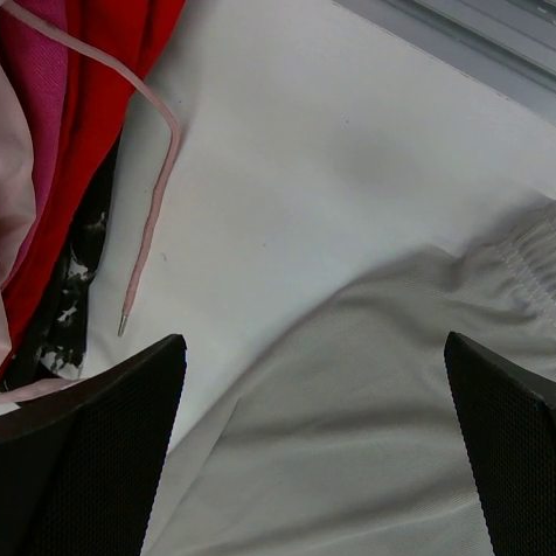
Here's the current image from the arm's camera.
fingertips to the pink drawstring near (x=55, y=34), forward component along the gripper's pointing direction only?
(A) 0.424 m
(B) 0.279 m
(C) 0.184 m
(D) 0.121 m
D
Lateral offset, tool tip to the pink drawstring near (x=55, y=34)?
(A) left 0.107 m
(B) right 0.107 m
A
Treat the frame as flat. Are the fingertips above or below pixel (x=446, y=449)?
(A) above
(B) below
A
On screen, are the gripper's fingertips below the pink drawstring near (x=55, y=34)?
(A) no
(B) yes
B
